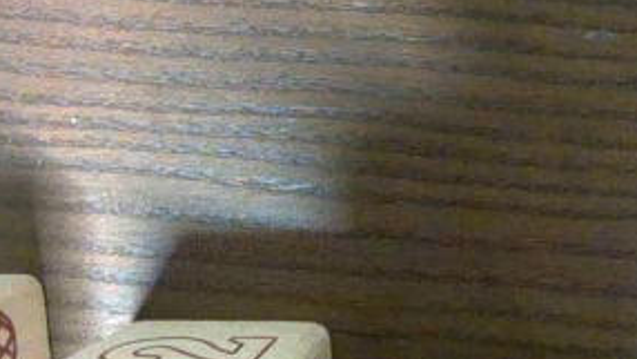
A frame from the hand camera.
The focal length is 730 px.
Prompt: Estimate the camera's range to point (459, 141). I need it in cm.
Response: 10.0 cm.

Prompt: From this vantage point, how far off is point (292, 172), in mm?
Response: 105 mm.

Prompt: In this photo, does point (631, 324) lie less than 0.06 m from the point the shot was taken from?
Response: No.

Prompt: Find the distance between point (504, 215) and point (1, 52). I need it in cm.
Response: 7.5 cm.

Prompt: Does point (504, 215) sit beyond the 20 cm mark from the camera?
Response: No.

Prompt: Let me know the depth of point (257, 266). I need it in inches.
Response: 4.2 in.

